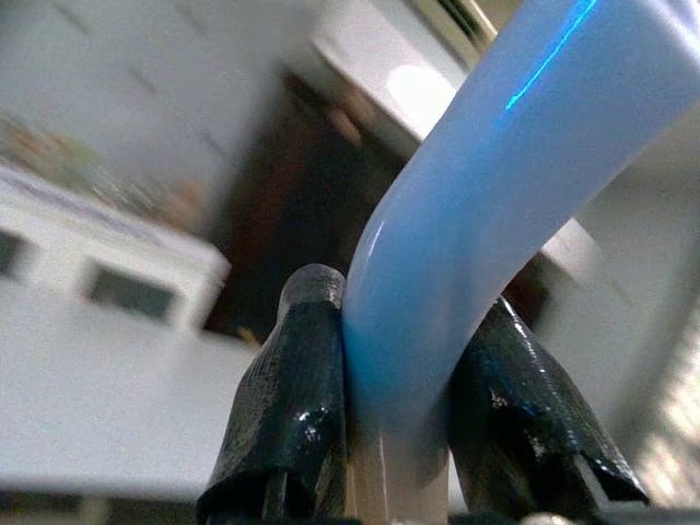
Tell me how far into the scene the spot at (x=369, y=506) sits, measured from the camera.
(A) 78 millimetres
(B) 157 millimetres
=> A
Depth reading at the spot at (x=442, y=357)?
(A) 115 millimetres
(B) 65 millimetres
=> B
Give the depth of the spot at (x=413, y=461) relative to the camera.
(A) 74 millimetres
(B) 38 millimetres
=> A
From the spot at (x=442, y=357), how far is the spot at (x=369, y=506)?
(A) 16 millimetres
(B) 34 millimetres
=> B
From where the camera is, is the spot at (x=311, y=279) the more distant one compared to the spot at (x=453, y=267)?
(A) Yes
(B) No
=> A
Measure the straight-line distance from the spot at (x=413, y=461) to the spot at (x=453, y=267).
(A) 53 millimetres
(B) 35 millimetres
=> B
